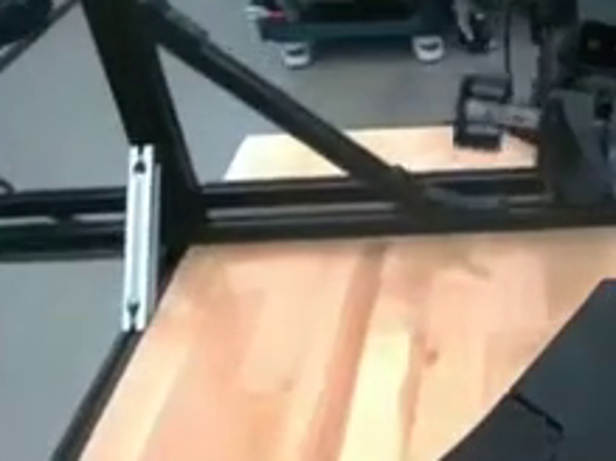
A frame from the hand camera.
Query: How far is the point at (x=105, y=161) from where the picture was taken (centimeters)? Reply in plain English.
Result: The camera is 260.4cm from the point at (x=105, y=161).
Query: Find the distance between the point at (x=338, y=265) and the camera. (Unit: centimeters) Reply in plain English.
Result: Close to 80.5cm.
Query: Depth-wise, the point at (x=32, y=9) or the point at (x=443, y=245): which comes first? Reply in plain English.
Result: It's the point at (x=443, y=245).
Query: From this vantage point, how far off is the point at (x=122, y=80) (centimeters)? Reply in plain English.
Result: Depth: 77.5cm.
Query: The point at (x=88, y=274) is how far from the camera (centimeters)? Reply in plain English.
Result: 94.3cm, roughly.
